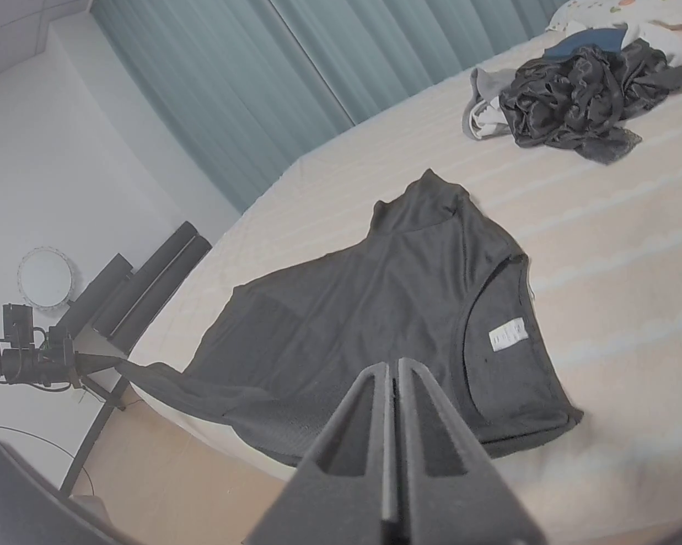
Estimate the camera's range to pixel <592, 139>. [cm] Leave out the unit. 24.8
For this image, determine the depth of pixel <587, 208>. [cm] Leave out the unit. 22.7
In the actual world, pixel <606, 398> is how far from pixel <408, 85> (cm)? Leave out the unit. 175.7
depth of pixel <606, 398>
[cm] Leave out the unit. 13.5
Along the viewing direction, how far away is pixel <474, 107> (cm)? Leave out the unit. 44.9
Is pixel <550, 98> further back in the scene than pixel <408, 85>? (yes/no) no
